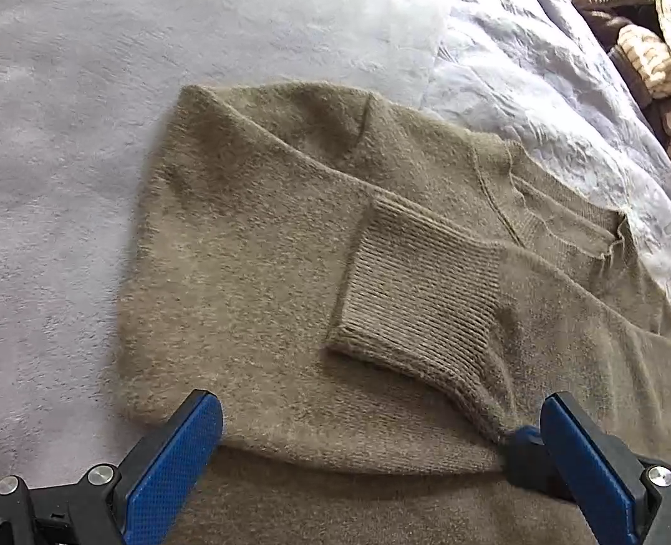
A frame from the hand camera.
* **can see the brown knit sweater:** YES
